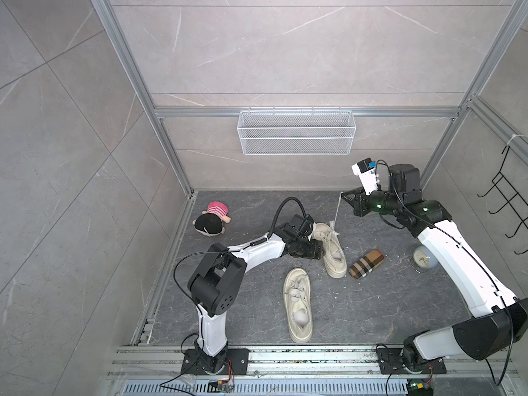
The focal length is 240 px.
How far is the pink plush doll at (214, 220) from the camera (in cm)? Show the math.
Opposite edges: (200, 234), (227, 207)
Real span ~ 16.8 cm
Span in the image = sqrt((227 - 200)**2 + (234 - 207)**2) = 38 px
Depth = focal length * real span / span in the image = 240 * 16.8 / 38 = 106.1 cm
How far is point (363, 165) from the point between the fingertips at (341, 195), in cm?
13.7
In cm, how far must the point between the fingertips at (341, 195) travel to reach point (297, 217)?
15.3
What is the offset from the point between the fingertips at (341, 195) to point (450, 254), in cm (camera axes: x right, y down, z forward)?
15.7, 13.2, -26.9
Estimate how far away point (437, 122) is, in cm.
98.8
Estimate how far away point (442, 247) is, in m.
0.478
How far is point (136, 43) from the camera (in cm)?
76.9
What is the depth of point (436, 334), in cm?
57.3
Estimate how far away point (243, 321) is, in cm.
83.5
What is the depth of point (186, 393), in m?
0.701
